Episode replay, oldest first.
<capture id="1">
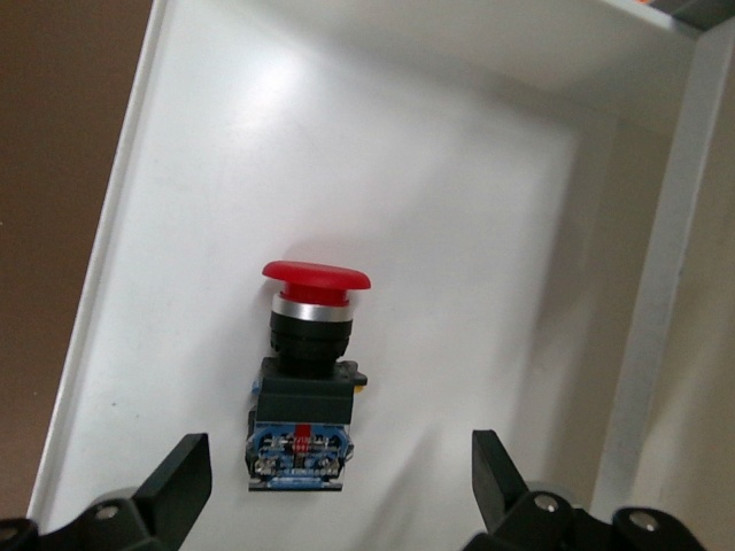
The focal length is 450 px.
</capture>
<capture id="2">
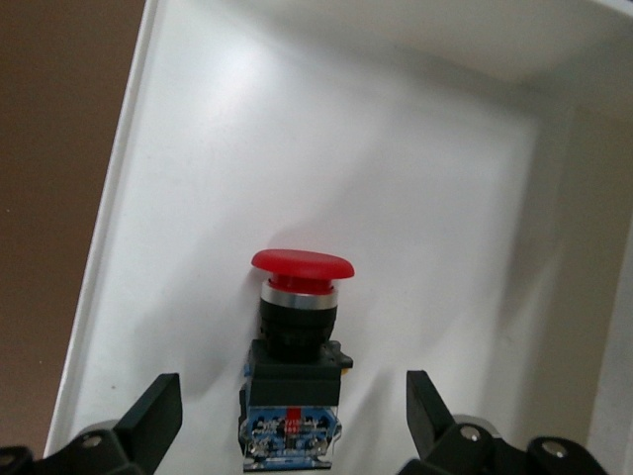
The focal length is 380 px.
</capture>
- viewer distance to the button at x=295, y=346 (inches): 5.4
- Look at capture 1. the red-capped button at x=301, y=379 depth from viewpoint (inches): 5.9
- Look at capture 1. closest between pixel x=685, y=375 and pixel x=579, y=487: pixel x=685, y=375
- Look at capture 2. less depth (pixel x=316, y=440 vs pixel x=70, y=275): pixel x=316, y=440
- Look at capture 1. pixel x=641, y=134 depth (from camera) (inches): 8.2
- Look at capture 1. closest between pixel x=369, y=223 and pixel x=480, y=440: pixel x=480, y=440
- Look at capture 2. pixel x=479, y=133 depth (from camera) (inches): 7.0
